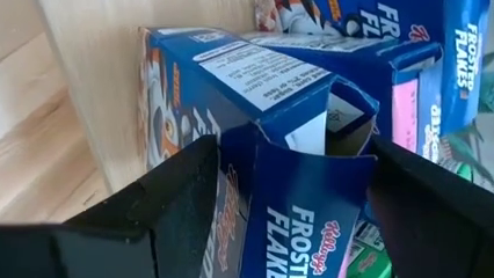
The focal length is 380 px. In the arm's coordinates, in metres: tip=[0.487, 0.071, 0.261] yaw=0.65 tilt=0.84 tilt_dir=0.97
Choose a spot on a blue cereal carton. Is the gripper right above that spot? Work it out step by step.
Blue cereal carton: pixel (302, 207)
Where the gripper would land: (170, 120)
Gap right in the image ≈ -0.015 m (as if seen from straight overhead; perspective puts the point's pixel right of the landing spot)
Gap up in the image ≈ -0.007 m
Image right, in the arm's axes = (cos(yaw), sin(yaw)) = (cos(0.65), sin(0.65)) = (0.796, 0.605)
Image up, in the arm's axes = (-sin(yaw), cos(yaw)) = (-0.605, 0.796)
Move = gap right × image right + gap up × image up = -0.015 × (0.796, 0.605) + (-0.007) × (-0.605, 0.796) = (-0.008, -0.015) m
Target = tip + move = (0.487, 0.071) + (-0.008, -0.015) = (0.479, 0.056) m
Length of the move = √((-0.008)² + (-0.015)²) = 0.017 m
Lined up (within 0.02 m)? 0.017 < 0.02, so yes
